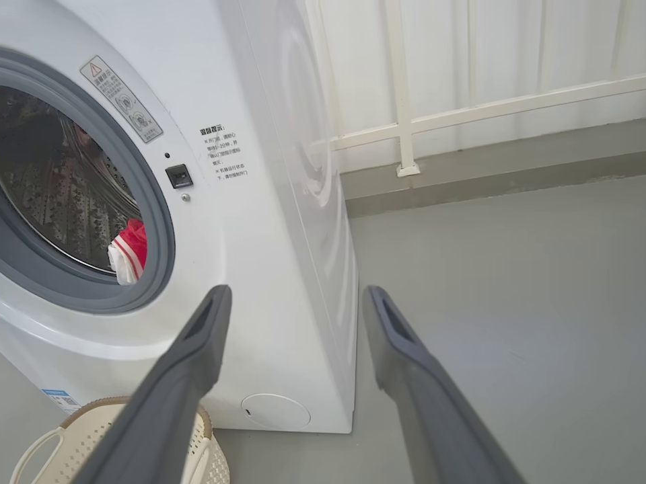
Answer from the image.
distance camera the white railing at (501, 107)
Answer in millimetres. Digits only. 995
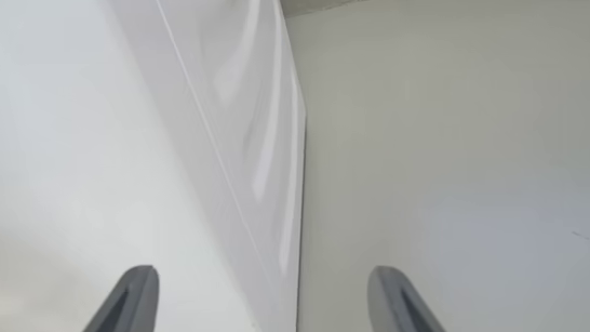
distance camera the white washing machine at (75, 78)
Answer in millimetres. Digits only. 231
